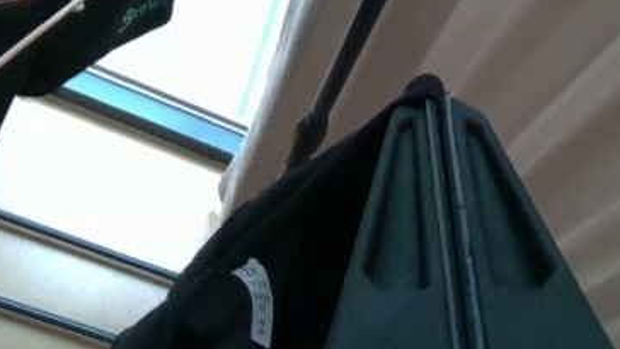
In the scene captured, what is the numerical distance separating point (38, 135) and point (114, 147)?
0.154 metres

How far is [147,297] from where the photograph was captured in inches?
47.13

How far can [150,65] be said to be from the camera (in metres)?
1.411

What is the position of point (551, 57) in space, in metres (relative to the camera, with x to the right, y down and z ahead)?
(0.315, -0.153, 0.672)

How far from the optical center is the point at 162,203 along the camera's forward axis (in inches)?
50.94

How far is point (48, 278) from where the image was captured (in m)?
1.163

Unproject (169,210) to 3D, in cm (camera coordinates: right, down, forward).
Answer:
(-30.4, 7.6, 129.1)

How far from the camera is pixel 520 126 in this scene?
2.610 feet

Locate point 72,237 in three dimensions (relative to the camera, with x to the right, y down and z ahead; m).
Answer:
(-0.472, 0.124, 1.206)

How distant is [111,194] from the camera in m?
1.272

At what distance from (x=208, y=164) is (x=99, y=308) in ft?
1.290

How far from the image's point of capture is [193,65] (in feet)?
4.754

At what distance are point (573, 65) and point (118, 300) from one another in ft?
3.153

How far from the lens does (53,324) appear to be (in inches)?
44.56

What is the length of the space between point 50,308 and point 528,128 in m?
0.942

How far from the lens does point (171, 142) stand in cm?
137.4

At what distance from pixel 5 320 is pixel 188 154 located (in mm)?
487
